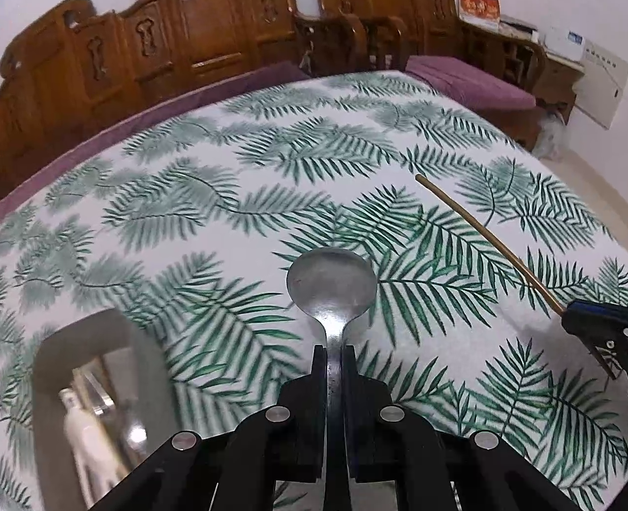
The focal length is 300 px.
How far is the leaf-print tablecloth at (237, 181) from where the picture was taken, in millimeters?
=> 353
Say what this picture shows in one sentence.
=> A black gripper holds a metal spoon upright over a table covered with a leaf-patterned cloth.
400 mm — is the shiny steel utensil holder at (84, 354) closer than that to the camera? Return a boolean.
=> True
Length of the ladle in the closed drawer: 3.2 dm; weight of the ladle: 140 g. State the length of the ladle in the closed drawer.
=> 3.2 dm
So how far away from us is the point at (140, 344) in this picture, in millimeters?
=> 176
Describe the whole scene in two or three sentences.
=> A black gripper holds a metal spoon above a white tablecloth printed with green leaves. A grey container of utensils stands at the lower left, and another black gripper on the right holds a thin brown stick. Carved wooden seating with purple cushions is behind the table.
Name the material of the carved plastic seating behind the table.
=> It's wood, not plastic.
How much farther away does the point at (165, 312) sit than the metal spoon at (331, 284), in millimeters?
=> 90
